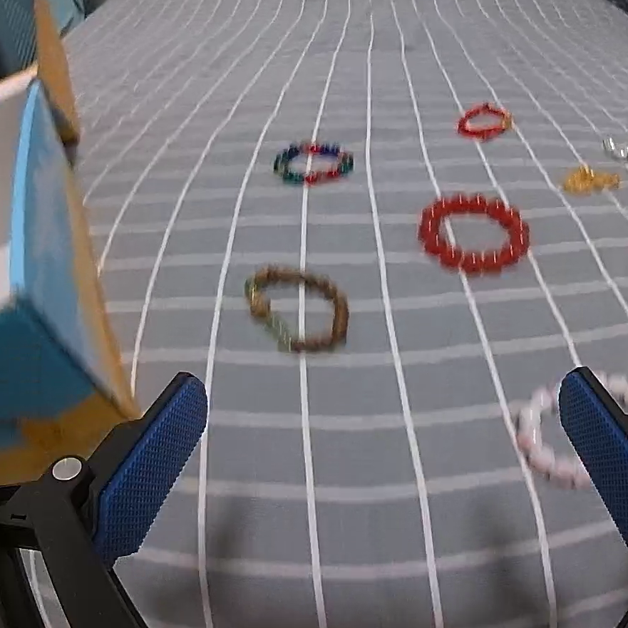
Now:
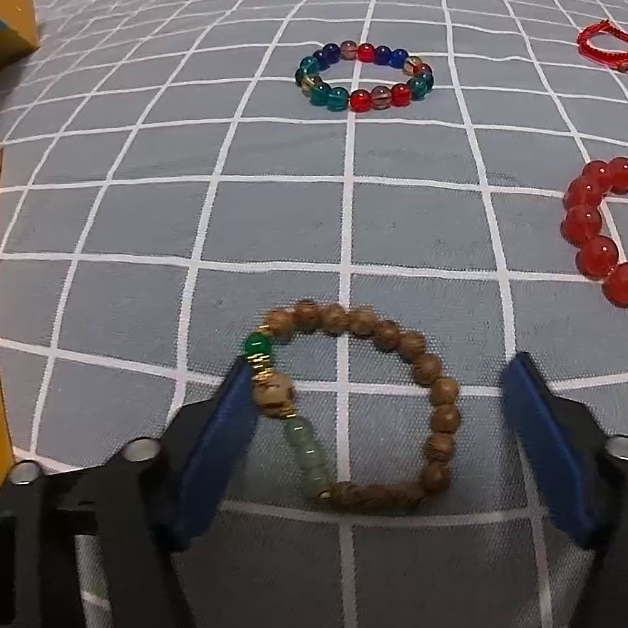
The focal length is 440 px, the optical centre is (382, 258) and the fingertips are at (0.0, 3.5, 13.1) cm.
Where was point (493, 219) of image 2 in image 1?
[379, 232]
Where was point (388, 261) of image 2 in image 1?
[324, 251]
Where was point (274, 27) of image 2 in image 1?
[258, 133]
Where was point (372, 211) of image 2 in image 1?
[316, 231]
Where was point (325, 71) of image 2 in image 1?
[291, 161]
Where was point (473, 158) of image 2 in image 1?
[371, 204]
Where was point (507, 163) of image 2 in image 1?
[391, 204]
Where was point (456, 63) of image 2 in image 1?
[370, 152]
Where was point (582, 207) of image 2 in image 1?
[429, 222]
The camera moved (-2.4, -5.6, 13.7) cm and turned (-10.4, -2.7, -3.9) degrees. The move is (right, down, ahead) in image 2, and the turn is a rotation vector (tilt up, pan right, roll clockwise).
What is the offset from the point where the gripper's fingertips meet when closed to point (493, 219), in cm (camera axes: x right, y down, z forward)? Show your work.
In image 1: (379, 232)
Lens distortion: small
With the camera's turn undone = (379, 232) rotated by (10.4, 2.7, 3.9) degrees = (405, 151)
Disparity in x = 405 − 493 = -88 px
Pixels from centre = 405 − 382 = 23 px
Depth = (focal length × move right − pixels from centre × move ahead) / disparity = (440 × (-2.4) − 23 × 13.7) / (-88) = (-1056 − 315.1) / (-88) = -1371.1 / (-88) = 15.6 cm
Right of the camera = (x − centre x) × depth / focal length = (493 − 382) × 15.6 / 440 = 3.9 cm
Down from the camera = (y − centre y) × depth / focal length = (219 − 258) × 15.6 / 440 = -1.4 cm
From the fingertips = (right, down, depth) − fingertips = (3.9, -1.4, 15.6) − (0.0, 3.5, 13.1) = (3.9, -4.9, 2.5) cm
Would the fingertips close on that exact spot? no
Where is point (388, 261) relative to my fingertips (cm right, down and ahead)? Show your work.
In image 1: (324, 251)
Lens distortion: small
With the camera's turn undone = (324, 251) rotated by (10.4, 2.7, 3.9) degrees = (347, 167)
Disparity in y = 167 − 261 = -94 px
Pixels from centre = 167 − 258 = -91 px
Depth = (focal length × move down − pixels from centre × move ahead) / disparity = (440 × (-5.6) − (-91) × 13.7) / (-94) = (-2464 − (-1246.7)) / (-94) = -1217.3 / (-94) = 12.9 cm
Right of the camera = (x − centre x) × depth / focal length = (388 − 382) × 12.9 / 440 = 0.2 cm
Down from the camera = (y − centre y) × depth / focal length = (261 − 258) × 12.9 / 440 = 0.1 cm
From the fingertips = (right, down, depth) − fingertips = (0.2, 0.1, 12.9) − (0.0, 3.5, 13.1) = (0.2, -3.4, -0.2) cm
Would the fingertips close on that exact spot? no
